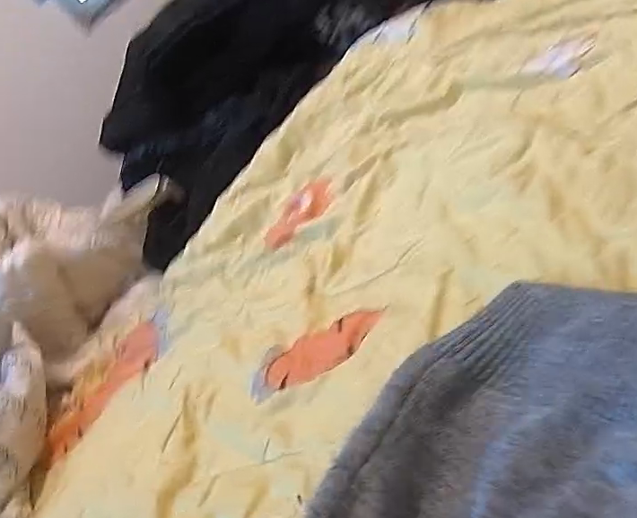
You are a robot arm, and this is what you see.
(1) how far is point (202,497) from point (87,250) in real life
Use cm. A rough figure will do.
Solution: 50 cm
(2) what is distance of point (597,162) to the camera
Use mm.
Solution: 362 mm
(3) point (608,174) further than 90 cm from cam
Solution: no
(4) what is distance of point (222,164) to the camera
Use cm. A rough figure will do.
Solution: 75 cm
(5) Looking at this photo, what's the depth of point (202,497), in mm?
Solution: 375 mm
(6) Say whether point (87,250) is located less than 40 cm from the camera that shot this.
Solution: no
